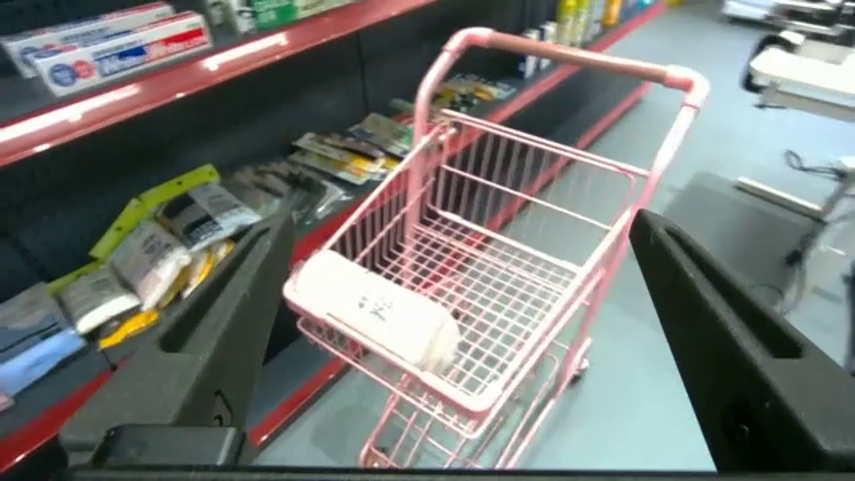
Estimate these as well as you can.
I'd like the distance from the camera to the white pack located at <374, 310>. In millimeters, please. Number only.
527
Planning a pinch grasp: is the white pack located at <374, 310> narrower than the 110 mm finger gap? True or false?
true
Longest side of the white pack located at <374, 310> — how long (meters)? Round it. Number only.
0.23
